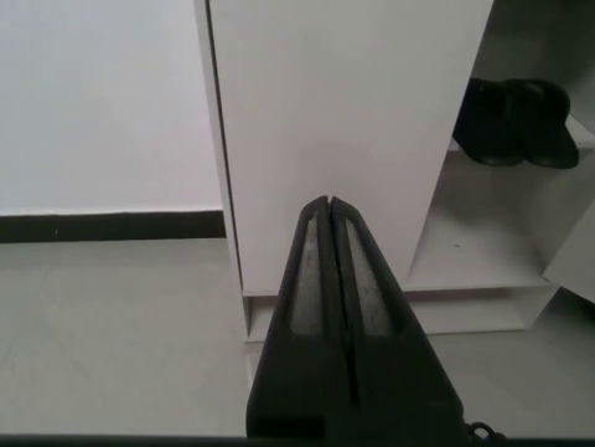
Pixel x=132, y=255 has a depth from the camera of 784 millimetres.
The depth at pixel x=500, y=221 is 684 millimetres.
The depth of pixel x=136, y=216 exceeds that of pixel x=466, y=42 by 423 millimetres.
From where the picture was taken, pixel x=30, y=58 is about 584 millimetres away.
The distance between the camera and pixel x=21, y=215 comes out to 759 millimetres.
